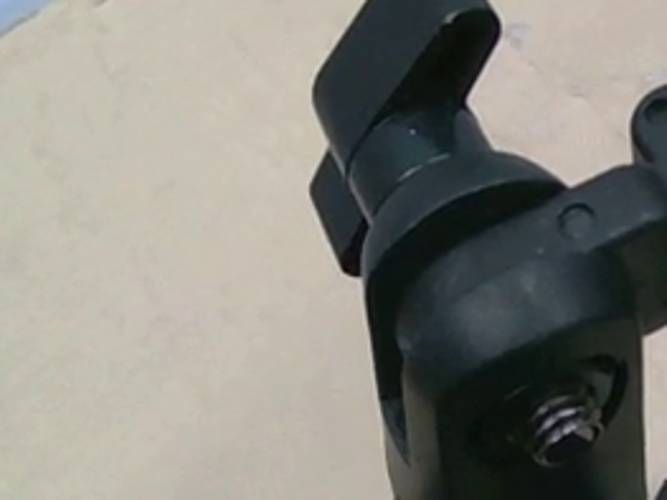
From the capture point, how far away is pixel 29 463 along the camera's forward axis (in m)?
0.400

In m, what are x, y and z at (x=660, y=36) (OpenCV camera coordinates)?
(0.146, -0.097, 0.477)

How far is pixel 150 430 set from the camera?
40.0 cm

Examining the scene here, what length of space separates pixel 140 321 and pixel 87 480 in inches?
2.50

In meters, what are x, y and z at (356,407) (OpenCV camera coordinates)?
(0.009, 0.056, 0.392)

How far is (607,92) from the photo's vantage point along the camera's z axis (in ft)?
1.512

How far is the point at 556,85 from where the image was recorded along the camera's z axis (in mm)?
467

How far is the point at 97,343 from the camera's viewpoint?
0.424 meters

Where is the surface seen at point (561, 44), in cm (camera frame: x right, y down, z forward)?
(10.2, -9.2, 48.2)

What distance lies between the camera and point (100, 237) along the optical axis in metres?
0.453

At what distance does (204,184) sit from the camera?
1.512ft

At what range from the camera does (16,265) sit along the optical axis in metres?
0.451

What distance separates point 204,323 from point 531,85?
0.559ft

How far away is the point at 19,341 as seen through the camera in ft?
1.409
